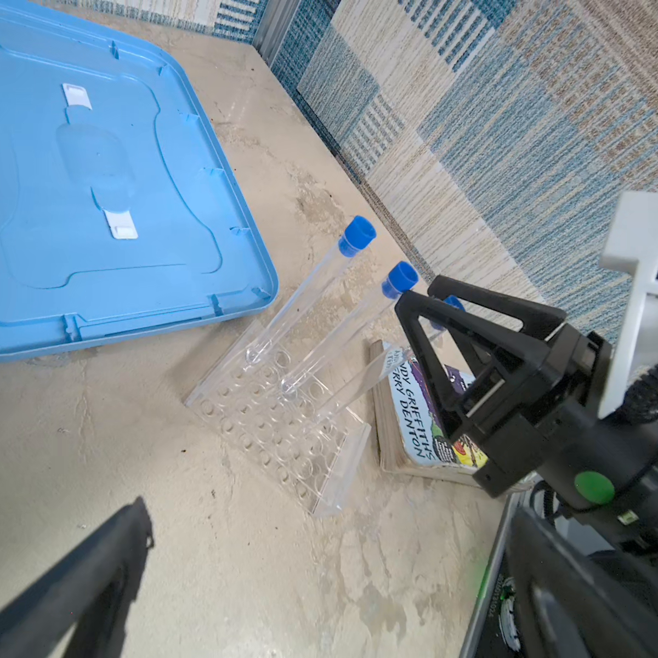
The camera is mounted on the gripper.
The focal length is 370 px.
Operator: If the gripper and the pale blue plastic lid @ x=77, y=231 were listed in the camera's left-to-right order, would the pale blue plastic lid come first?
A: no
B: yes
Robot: B
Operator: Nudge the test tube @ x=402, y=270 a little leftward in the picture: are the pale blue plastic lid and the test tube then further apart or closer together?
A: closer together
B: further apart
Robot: A
